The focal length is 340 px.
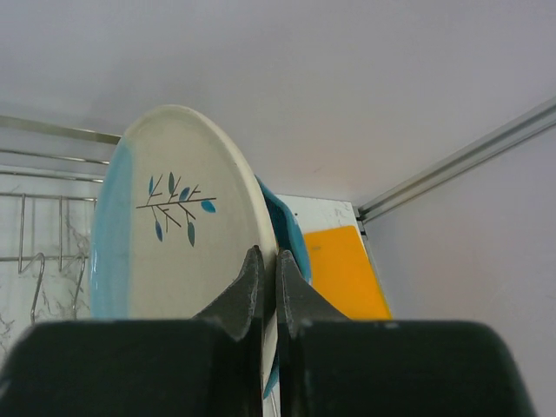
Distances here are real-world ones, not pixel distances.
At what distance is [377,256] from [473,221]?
0.622 ft

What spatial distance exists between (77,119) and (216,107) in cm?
12.3

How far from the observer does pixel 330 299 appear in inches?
19.62

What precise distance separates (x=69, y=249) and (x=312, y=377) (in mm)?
368

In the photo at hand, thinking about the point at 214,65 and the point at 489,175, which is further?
the point at 489,175

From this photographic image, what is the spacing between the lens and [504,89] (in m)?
0.40

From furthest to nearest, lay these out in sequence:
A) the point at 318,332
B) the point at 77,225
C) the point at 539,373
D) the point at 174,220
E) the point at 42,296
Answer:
the point at 539,373 → the point at 77,225 → the point at 42,296 → the point at 174,220 → the point at 318,332

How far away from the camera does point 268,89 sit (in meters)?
0.32

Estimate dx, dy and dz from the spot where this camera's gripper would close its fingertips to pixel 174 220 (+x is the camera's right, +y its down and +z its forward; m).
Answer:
(-0.062, -0.014, 0.063)

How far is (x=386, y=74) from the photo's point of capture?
332 millimetres

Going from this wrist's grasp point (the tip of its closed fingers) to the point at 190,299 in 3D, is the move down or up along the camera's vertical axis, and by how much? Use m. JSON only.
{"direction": "down", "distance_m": 0.031}

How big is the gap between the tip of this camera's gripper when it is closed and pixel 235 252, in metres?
0.03

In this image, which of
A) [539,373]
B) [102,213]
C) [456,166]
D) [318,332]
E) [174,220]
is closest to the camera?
[318,332]

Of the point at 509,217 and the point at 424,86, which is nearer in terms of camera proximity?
the point at 424,86

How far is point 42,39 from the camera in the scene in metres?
0.23

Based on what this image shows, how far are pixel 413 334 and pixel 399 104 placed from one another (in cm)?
39.5

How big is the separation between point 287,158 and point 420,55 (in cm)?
19.3

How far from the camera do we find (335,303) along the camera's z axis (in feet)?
1.65

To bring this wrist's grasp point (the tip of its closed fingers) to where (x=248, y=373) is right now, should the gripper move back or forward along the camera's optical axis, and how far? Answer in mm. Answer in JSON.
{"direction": "back", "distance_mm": 94}

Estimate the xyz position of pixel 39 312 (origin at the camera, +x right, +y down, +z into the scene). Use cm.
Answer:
(-21.2, 9.2, 30.1)

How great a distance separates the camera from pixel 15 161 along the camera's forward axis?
1.002ft

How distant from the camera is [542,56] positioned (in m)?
0.36

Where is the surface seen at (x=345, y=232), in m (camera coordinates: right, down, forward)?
(0.120, 0.040, 0.593)

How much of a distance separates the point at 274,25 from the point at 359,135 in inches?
8.33

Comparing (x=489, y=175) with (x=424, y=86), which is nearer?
(x=424, y=86)

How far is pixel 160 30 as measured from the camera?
0.24 meters

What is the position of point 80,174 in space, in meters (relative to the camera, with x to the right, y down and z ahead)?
(-0.198, -0.035, 0.340)
